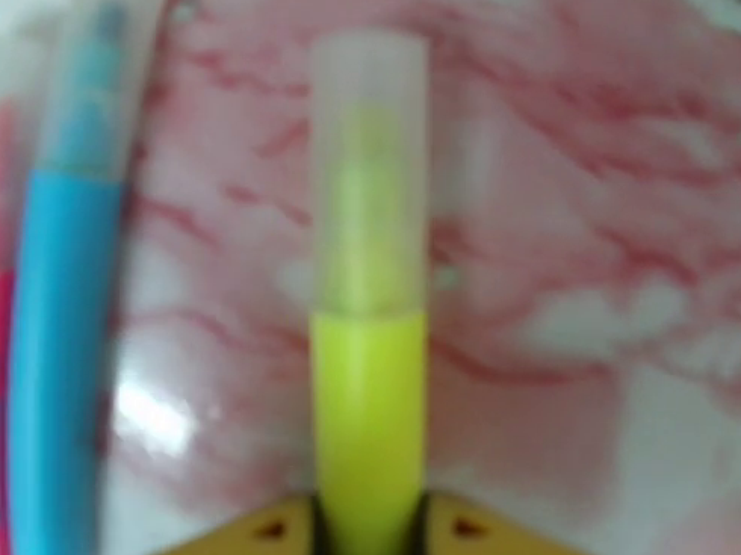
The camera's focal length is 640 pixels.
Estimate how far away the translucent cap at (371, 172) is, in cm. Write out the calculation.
True size ≈ 1.6 cm
Endpoints: (313, 172), (427, 172)
Size in pixels = 427 − 313 = 114 px
Distance = focal length × true size ÷ size in pixels = 640 × 1.6 ÷ 114 = 9.0 cm
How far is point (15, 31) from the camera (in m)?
0.09
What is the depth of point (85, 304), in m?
0.09
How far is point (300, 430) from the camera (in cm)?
9.8
